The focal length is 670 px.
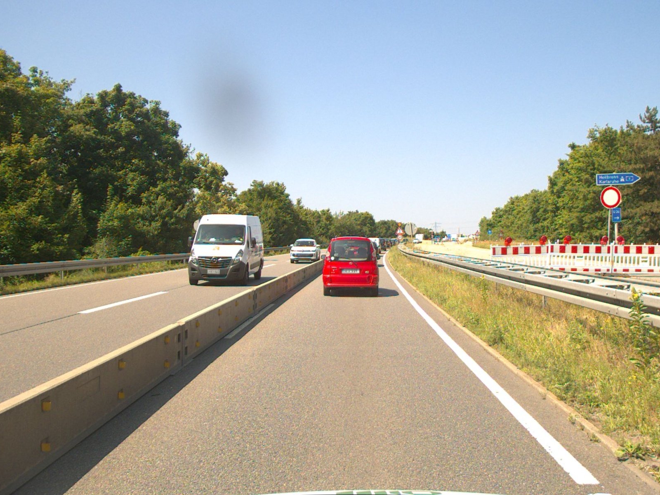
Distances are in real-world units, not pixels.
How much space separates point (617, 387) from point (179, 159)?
49201mm

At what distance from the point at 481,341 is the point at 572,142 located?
6968cm

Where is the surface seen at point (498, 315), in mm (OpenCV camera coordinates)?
(2993, 1158, 11775)

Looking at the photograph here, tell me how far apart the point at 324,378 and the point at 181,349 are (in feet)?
5.85

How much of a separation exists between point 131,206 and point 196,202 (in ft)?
26.6

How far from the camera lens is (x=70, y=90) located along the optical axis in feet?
161

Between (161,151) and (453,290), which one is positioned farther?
(161,151)

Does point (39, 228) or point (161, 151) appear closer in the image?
point (39, 228)

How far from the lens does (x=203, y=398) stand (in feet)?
21.7

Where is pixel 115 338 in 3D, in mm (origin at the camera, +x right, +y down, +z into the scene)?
(-3384, 1373, 10635)

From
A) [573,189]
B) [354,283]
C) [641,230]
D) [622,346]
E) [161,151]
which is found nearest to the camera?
[622,346]

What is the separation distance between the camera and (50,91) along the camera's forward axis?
140 ft

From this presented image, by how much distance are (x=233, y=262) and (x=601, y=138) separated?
163 ft

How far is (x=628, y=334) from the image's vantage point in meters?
7.70

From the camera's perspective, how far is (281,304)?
16414 mm

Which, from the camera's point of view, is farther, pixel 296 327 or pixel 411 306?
pixel 411 306

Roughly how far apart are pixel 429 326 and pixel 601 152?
54.9 m

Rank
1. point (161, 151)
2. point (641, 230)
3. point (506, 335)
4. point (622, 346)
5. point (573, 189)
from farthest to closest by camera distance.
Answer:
point (573, 189), point (641, 230), point (161, 151), point (506, 335), point (622, 346)

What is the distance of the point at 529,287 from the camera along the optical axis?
1134 cm

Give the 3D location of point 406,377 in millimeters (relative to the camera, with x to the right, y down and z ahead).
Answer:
(883, 1425, 7659)

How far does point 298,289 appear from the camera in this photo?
21454mm

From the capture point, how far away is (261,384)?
7.21 metres

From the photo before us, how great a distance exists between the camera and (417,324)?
493 inches
